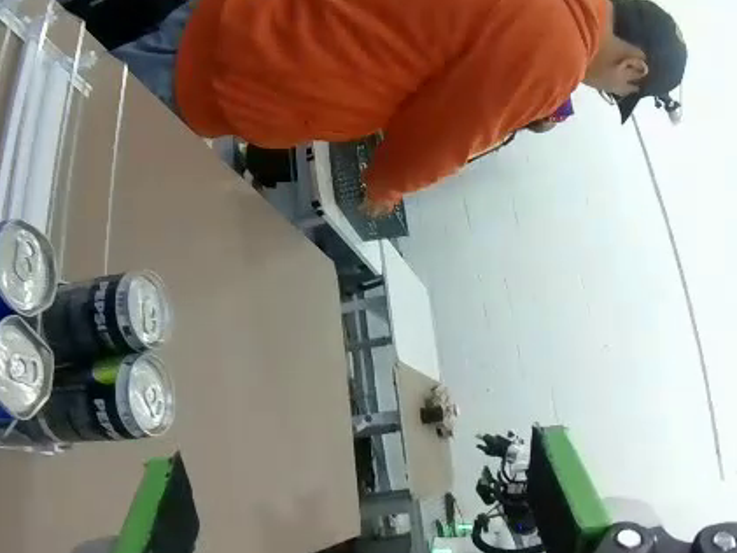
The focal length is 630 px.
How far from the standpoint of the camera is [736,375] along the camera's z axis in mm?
3959

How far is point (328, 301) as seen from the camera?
1310 mm

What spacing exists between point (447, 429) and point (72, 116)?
3.352m

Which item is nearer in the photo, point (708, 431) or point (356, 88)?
point (356, 88)

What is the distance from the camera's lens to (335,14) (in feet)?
3.058

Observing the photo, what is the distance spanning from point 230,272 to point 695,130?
4474 millimetres

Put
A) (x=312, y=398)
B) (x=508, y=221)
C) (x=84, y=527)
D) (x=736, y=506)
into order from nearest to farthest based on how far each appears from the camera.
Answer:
1. (x=84, y=527)
2. (x=312, y=398)
3. (x=736, y=506)
4. (x=508, y=221)

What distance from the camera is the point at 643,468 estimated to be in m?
4.072

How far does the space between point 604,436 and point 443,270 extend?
5.880ft

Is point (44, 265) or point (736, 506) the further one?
point (736, 506)

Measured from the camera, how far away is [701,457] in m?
3.918

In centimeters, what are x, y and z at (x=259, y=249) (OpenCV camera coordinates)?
(-17.5, -4.4, 101.0)

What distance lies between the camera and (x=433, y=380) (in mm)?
3798

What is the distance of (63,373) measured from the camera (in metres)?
0.391

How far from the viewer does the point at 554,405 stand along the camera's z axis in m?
4.443

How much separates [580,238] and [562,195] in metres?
0.375

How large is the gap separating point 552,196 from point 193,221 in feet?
14.251

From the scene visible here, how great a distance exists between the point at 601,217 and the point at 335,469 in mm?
3974

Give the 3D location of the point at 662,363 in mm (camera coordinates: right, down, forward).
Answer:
(2124, 620, 4208)

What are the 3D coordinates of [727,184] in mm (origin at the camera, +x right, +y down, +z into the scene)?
(2682, -683, 4182)

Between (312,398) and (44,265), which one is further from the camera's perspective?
(312,398)

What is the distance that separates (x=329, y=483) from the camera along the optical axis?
1.125 meters

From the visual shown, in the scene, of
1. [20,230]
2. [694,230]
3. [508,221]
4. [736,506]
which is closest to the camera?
[20,230]
